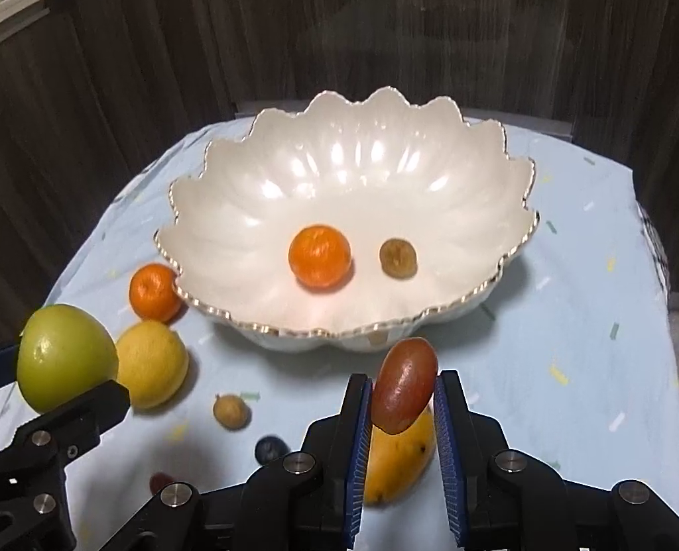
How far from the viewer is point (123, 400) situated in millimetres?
143

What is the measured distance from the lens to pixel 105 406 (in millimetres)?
133

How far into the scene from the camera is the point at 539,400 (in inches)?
8.69

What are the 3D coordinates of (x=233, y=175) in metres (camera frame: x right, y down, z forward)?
(-0.100, -0.093, 0.366)

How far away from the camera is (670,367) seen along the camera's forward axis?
203 millimetres

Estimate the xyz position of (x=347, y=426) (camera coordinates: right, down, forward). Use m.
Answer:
(0.001, 0.036, 0.094)

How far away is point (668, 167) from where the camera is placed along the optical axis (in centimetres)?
49.1

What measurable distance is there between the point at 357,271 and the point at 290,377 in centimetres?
9.6

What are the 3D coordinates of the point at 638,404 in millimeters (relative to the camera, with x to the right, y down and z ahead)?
(185, 83, 197)

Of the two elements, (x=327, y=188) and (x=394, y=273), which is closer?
(x=394, y=273)

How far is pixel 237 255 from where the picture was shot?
13.21 inches

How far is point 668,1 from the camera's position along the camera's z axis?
31.0cm

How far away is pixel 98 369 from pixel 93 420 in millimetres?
21

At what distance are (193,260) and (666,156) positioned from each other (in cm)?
67.6

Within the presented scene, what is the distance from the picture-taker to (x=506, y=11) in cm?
43.0

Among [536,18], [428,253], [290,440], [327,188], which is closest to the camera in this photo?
[290,440]

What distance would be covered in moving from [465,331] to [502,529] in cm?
21.1

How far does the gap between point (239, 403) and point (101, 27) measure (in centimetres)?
81.9

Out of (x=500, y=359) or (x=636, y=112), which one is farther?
(x=636, y=112)

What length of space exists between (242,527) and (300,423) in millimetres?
187

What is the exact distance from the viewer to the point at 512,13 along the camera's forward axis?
0.430m

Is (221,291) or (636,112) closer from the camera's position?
(221,291)

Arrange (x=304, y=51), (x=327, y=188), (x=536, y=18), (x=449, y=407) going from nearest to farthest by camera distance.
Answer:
1. (x=449, y=407)
2. (x=327, y=188)
3. (x=536, y=18)
4. (x=304, y=51)
